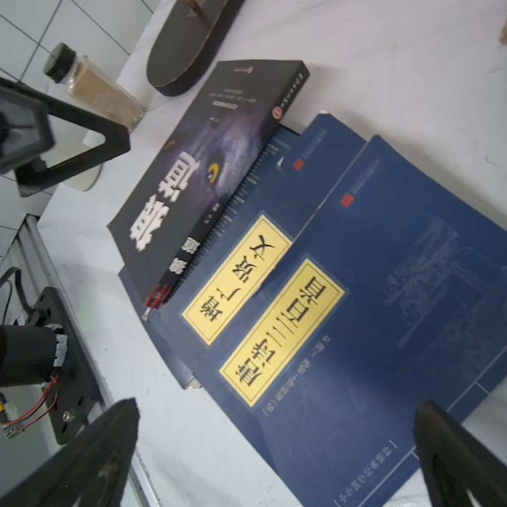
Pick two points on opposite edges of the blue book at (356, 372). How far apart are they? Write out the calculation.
Physical size ≈ 17.8 cm
Endpoints: (278, 474), (479, 213)
Apparent size = √((479 − 278)² + (474 − 213)²) = 329 px
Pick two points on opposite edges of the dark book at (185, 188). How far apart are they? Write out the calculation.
Physical size ≈ 20.9 cm
Endpoints: (129, 275), (268, 60)
Apparent size = √((268 − 129)² + (275 − 60)²) = 256 px
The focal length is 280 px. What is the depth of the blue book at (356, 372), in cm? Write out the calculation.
Depth = focal length × physical size ÷ apparent size = 280 × 17.8 ÷ 329 = 15.1 cm
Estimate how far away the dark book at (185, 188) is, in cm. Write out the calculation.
Depth = focal length × physical size ÷ apparent size = 280 × 20.9 ÷ 256 = 22.9 cm
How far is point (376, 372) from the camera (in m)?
0.156
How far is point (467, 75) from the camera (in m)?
0.197
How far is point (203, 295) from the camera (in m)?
0.207
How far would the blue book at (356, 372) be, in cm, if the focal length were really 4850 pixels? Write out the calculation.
Depth = focal length × physical size ÷ apparent size = 4850 × 17.8 ÷ 329 = 262.4 cm
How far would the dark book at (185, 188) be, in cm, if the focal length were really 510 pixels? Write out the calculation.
Depth = focal length × physical size ÷ apparent size = 510 × 20.9 ÷ 256 = 41.6 cm
